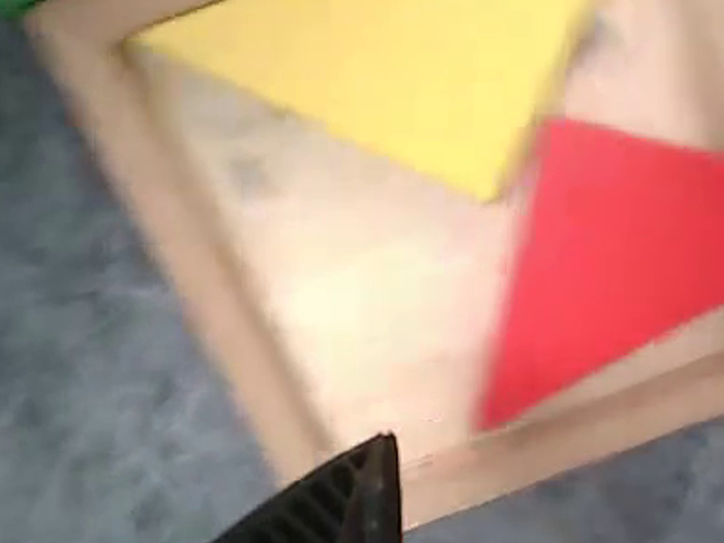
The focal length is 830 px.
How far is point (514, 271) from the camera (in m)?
0.172
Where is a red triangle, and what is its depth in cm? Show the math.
Pixel: (651, 251)
Edge pixels: (589, 125), (691, 319)
Size in the image = √((691 - 589)² + (319 - 125)²) = 219 px
Actual size ≈ 4.7 cm
Depth = focal length · actual size / size in the image = 830 · 4.7 / 219 = 17.8 cm
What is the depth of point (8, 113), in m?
0.155
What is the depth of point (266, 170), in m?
0.162
